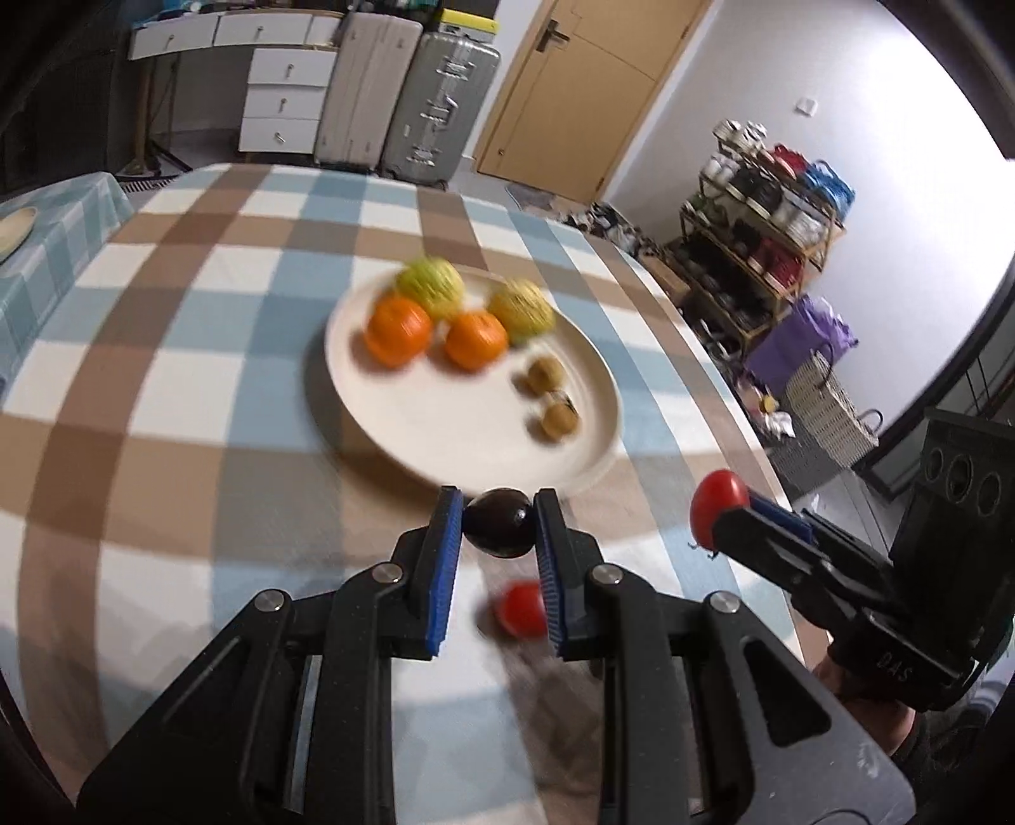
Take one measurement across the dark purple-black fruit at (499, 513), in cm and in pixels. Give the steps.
Real size ≈ 2.3 cm
Edges: (499, 488), (499, 558)
Size in the image = 558 - 488 = 70 px
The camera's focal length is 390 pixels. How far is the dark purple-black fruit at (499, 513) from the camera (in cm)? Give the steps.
Distance from the camera = focal length * real size / size in the image = 390 * 2.3 / 70 = 12.8 cm
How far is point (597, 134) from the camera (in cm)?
205.5
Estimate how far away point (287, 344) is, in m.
0.224
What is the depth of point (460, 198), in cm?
48.2
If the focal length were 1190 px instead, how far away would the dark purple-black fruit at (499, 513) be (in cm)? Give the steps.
Distance from the camera = focal length * real size / size in the image = 1190 * 2.3 / 70 = 39.1 cm
